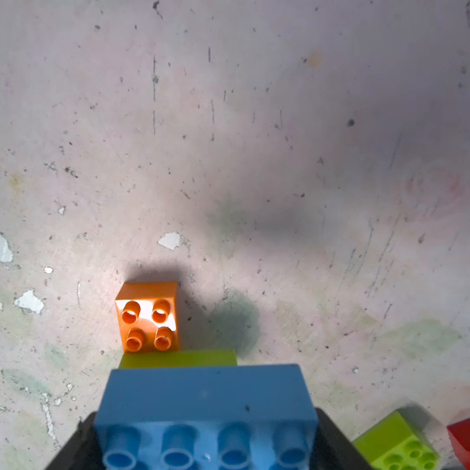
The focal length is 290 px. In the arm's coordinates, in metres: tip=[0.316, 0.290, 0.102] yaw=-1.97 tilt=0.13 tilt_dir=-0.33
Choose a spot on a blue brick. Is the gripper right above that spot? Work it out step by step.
Blue brick: at (192, 427)
Going straight down, the gripper lands at: (200, 421)
Error right in the picture ≈ -0.002 m
Error up in the picture ≈ 0.012 m (measured parallel to the ground, though from here the point appears below the landing spot)
Picture right, in the arm's axes = (cos(yaw), sin(yaw)) = (cos(-1.97), sin(-1.97)) = (-0.389, -0.921)
Picture up, in the arm's axes = (-sin(yaw), cos(yaw)) = (0.921, -0.389)
Move = error right * picture right + error up * picture up = -0.002 * (-0.389, -0.921) + 0.012 * (0.921, -0.389) = (0.012, -0.003) m
Goal = tip + move = (0.316, 0.290) + (0.012, -0.003) = (0.328, 0.287) m
Distance to move = sqrt(0.012^2 + (-0.003)^2) = 0.012 m
Lined up (within 0.02 m)? 0.012 < 0.02, so yes
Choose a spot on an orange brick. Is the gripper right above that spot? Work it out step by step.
Orange brick: at (146, 301)
Going straight down, the gripper lands at: (200, 421)
Error right in the picture ≈ -0.027 m
Error up in the picture ≈ 0.012 m
Picture right, in the arm's axes = (cos(yaw), sin(yaw)) = (cos(-1.97), sin(-1.97)) = (-0.389, -0.921)
Picture up, in the arm's axes = (-sin(yaw), cos(yaw)) = (0.921, -0.389)
Move = error right * picture right + error up * picture up = -0.027 * (-0.389, -0.921) + 0.012 * (0.921, -0.389) = (0.022, 0.020) m
Goal = tip + move = (0.316, 0.290) + (0.022, 0.020) = (0.338, 0.310) m
Distance to move = sqrt(0.022^2 + 0.020^2) = 0.030 m
Lined up (within 0.02 m)? 0.030 >= 0.02, so no
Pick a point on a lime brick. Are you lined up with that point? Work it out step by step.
Lime brick: at (394, 447)
Going straight down, the gripper lands at: (200, 421)
Error right in the picture ≈ 0.129 m
Error up in the picture ≈ -0.094 m
Picture right, in the arm's axes = (cos(yaw), sin(yaw)) = (cos(-1.97), sin(-1.97)) = (-0.389, -0.921)
Picture up, in the arm's axes = (-sin(yaw), cos(yaw)) = (0.921, -0.389)
Move = error right * picture right + error up * picture up = 0.129 * (-0.389, -0.921) + (-0.094) * (0.921, -0.389) = (-0.137, -0.082) m
Goal = tip + move = (0.316, 0.290) + (-0.137, -0.082) = (0.179, 0.208) m
Distance to move = sqrt((-0.137)^2 + (-0.082)^2) = 0.160 m
Lined up (within 0.02 m)? 0.160 >= 0.02, so no
